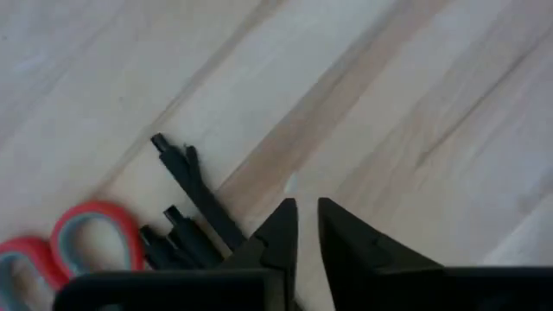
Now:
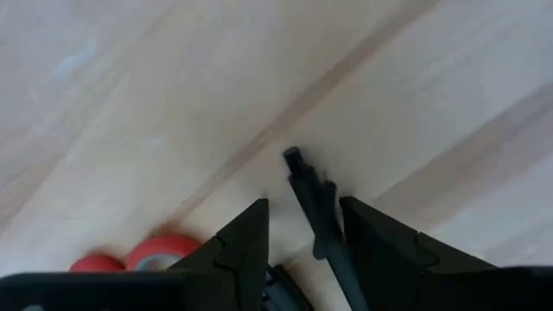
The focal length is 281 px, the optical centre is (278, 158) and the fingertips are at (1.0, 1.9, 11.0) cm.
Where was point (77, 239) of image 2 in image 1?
[7, 222]
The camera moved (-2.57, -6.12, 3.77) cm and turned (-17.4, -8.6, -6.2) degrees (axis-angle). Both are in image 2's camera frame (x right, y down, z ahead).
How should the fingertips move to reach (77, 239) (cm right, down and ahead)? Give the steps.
Match in image 1: (7, 222)
Lens distortion: small
Without the rotation = (7, 222) rotated by (17.4, 8.6, 6.2) degrees = (80, 109)
Disparity in y = 109 - 239 = -130 px
Pixels from centre = 109 - 158 = -49 px
Depth = (focal length * move down - pixels from centre * move ahead) / disparity = (281 * (-6.12) - (-49) * 3.77) / (-130) = (-1719.72 - (-184.73)) / (-130) = -1534.99 / (-130) = 11.8 cm
Right of the camera: about -8.6 cm
Down from the camera: about 3.5 cm
Offset = (right, down, depth) - fingertips = (-8.6, 3.5, 11.8) - (1.0, 1.9, 11.0) = (-9.6, 1.6, 0.8) cm
Between the fingers? no
